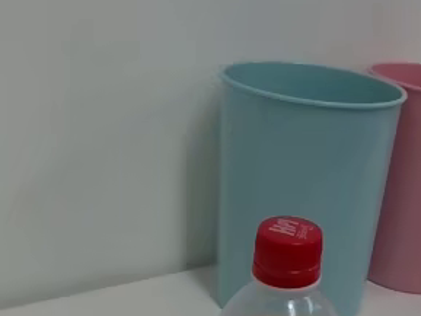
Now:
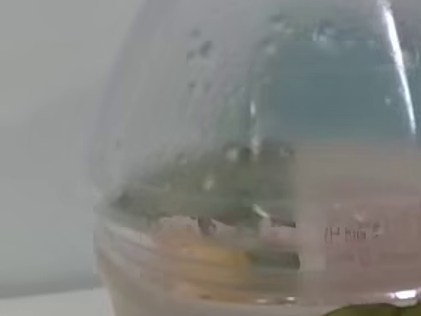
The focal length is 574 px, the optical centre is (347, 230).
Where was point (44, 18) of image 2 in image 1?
[65, 94]
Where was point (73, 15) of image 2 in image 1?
[85, 89]
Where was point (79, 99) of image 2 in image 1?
[91, 147]
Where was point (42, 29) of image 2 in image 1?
[64, 102]
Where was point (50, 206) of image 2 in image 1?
[74, 226]
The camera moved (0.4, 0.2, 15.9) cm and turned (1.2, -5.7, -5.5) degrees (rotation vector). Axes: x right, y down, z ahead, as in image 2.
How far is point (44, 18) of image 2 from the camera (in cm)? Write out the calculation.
In image 1: (65, 94)
Lens distortion: small
Without the rotation = (65, 94) rotated by (-1.2, 5.7, 5.5) degrees = (147, 89)
Shift in x = 147 - 44 = 103 px
Pixels from centre = 147 - 347 = -200 px
Depth = (focal length * move right - pixels from centre * move ahead) / shift = (574 * 0.4 - (-200) * 15.9) / 103 = (229.6 - (-3180)) / 103 = 3409.6 / 103 = 33.1 cm
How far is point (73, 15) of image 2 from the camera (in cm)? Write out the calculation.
In image 1: (85, 89)
Lens distortion: small
Without the rotation = (85, 89) rotated by (-1.2, 5.7, 5.5) degrees = (166, 86)
Shift in x = 166 - 73 = 93 px
Pixels from centre = 166 - 347 = -181 px
Depth = (focal length * move right - pixels from centre * move ahead) / shift = (574 * 0.4 - (-181) * 15.9) / 93 = (229.6 - (-2877.9)) / 93 = 3107.5 / 93 = 33.4 cm
